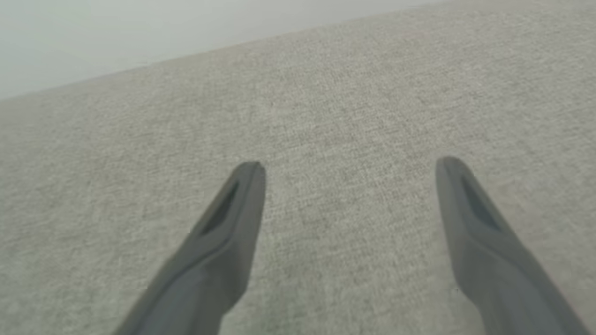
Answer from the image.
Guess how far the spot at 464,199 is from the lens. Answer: around 8.6 centimetres
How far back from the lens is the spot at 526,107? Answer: around 16.1 centimetres
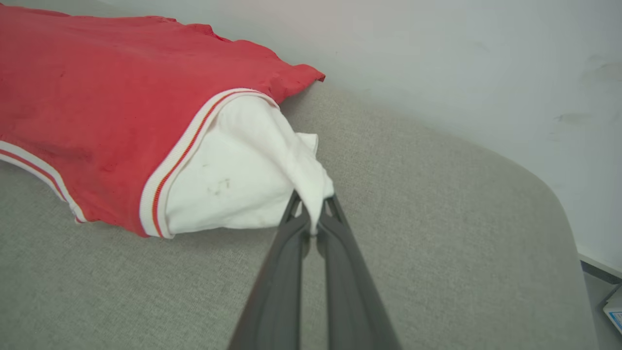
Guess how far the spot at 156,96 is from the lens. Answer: around 17.5 centimetres
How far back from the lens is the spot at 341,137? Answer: around 29.5 centimetres
